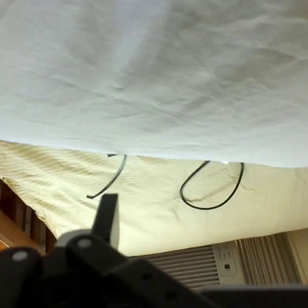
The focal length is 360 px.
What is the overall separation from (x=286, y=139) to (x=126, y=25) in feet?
0.456

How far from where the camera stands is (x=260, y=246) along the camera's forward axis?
1093 mm

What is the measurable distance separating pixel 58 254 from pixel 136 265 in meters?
0.034

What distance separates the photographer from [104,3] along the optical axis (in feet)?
0.465

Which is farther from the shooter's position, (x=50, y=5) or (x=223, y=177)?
(x=223, y=177)

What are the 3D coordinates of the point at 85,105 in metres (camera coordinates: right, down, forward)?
(-0.038, -0.027, 0.201)

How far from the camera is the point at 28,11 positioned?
139mm

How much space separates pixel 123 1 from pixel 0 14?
1.86 inches

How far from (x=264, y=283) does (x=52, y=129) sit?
100.2cm

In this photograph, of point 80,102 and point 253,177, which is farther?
point 253,177

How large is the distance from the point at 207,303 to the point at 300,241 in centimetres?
115.6

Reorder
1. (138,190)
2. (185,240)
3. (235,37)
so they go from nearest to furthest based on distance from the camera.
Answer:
(235,37), (138,190), (185,240)

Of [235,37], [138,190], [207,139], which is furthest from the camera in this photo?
[138,190]

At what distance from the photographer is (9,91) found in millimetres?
185

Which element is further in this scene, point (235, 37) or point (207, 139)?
point (207, 139)

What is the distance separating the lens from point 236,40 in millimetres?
164

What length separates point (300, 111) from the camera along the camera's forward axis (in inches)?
8.40

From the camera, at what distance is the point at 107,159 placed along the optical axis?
0.558m

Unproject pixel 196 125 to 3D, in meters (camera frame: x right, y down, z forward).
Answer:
(0.026, -0.018, 0.226)

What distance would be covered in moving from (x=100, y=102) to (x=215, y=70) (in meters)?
0.065

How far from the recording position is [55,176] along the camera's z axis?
0.565 metres

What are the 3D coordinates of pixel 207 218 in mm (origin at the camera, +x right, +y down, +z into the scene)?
(122, 146, 817)

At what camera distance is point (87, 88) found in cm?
18.9
